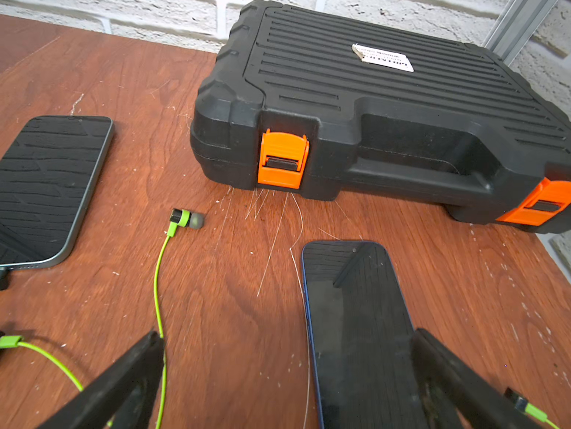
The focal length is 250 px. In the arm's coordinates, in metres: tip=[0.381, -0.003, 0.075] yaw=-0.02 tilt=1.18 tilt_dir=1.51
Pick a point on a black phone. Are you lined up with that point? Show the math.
Black phone: pixel (360, 326)
Spot straight below the gripper: (276, 375)
Offset right in the picture ~ 0.053 m
Offset up in the picture ~ 0.026 m
Picture right, in the arm's axes = (cos(yaw), sin(yaw)) = (cos(-0.02), sin(-0.02)) = (1.000, -0.020)
Picture up, in the arm's axes = (-sin(yaw), cos(yaw)) = (0.020, 1.000)
Move = offset right * picture right + offset up * picture up = 0.053 * (1.000, -0.020) + 0.026 * (0.020, 1.000) = (0.054, 0.025) m
Target = tip + move = (0.381, -0.003) + (0.054, 0.025) = (0.435, 0.022) m
Distance to move = sqrt(0.054**2 + 0.025**2) = 0.060 m
Lined up (within 0.02 m)? 0.060 >= 0.02, so no
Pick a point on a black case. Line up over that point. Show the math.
Black case: pixel (448, 133)
Spot straight below the gripper: (276, 375)
Offset right in the picture ~ 0.131 m
Offset up in the picture ~ 0.152 m
Picture right, in the arm's axes = (cos(yaw), sin(yaw)) = (cos(-0.02), sin(-0.02)) = (1.000, -0.020)
Picture up, in the arm's axes = (-sin(yaw), cos(yaw)) = (0.020, 1.000)
Move = offset right * picture right + offset up * picture up = 0.131 * (1.000, -0.020) + 0.152 * (0.020, 1.000) = (0.134, 0.149) m
Target = tip + move = (0.381, -0.003) + (0.134, 0.149) = (0.515, 0.146) m
Distance to move = sqrt(0.134**2 + 0.149**2) = 0.200 m
Already lined up (within 0.02 m)? 0.200 >= 0.02, so no
